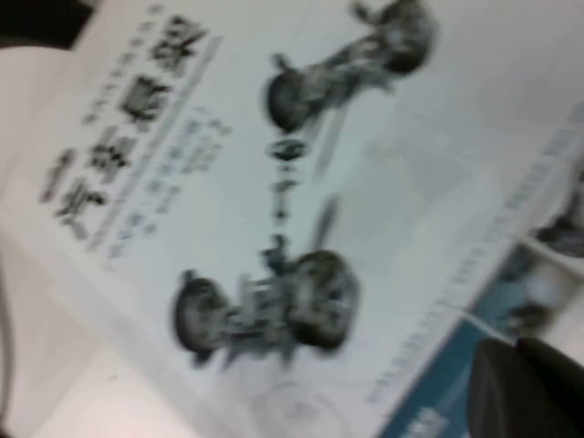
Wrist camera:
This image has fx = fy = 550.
Is it the case that the spot at pixel [516, 370] is closer to the camera than the spot at pixel [30, 67]? True or false?

True

Let me know the depth of the spot at pixel [39, 67]. (Unit: centimetres)

30.6cm

Looking at this photo, what's the depth of the spot at pixel [486, 349]? (Unit: centimetres)

11.0cm

What's the distance between the spot at pixel [30, 67] and the spot at pixel [552, 402]? (Unit: centimetres)

30.9cm

I need the actual distance from the spot at pixel [39, 67] to the spot at pixel [516, 370], not the on-screen one. (Unit: centimetres)

29.6cm

What distance is the spot at pixel [547, 355] from the camera at? (Unit: centimetres)

10.6cm

Estimate how far the spot at pixel [497, 400] lies from the spot at pixel [486, 349] in the physical scene. (Unit: centimetres)

1.6cm

what depth is the spot at pixel [497, 400] at
(Unit: centimetres)

9.5cm

